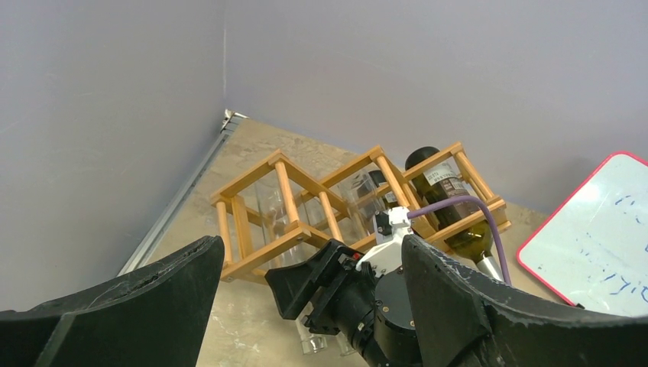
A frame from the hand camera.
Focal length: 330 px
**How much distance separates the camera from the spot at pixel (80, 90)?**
about 37.3 cm

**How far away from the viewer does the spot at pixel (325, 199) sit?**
about 49.4 cm

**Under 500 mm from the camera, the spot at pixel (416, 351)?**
yes

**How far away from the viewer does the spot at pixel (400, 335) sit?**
about 24.0 cm

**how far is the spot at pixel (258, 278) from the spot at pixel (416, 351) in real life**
about 24.4 cm

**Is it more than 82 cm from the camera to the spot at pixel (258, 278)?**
no

